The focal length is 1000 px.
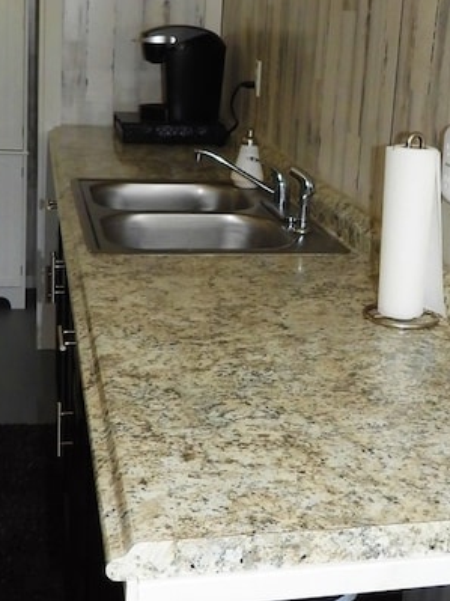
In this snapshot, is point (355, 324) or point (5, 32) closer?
point (355, 324)

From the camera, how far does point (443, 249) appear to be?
1.67 metres

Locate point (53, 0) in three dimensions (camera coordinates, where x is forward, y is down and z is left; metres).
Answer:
(3.49, -1.05, 0.60)

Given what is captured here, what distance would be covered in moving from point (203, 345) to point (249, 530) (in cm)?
51

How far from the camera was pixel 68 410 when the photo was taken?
2.08 m

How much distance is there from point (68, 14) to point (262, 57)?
2.92ft

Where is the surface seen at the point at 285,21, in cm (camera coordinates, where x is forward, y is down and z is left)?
(272, -77, -17)

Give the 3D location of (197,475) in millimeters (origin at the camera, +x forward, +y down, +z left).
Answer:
(979, 169, 26)

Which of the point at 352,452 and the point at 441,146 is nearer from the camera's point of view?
the point at 352,452

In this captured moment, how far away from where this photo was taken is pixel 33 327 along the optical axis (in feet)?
13.6

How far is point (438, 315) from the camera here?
5.07 ft

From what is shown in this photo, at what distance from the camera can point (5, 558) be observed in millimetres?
2457

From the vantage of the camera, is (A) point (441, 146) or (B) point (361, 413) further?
(A) point (441, 146)

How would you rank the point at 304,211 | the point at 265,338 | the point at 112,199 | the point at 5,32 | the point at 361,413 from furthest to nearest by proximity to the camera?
the point at 5,32
the point at 112,199
the point at 304,211
the point at 265,338
the point at 361,413

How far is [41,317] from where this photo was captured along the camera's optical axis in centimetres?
383

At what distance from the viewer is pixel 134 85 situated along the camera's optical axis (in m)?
3.62

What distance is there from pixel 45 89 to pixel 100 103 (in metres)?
0.20

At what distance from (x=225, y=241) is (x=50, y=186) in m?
1.41

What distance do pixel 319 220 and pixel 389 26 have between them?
50 centimetres

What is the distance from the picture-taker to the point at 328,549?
2.92 feet

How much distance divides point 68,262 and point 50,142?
5.05ft

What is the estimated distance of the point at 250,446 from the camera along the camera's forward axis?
1051mm

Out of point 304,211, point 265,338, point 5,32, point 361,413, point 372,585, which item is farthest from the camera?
point 5,32
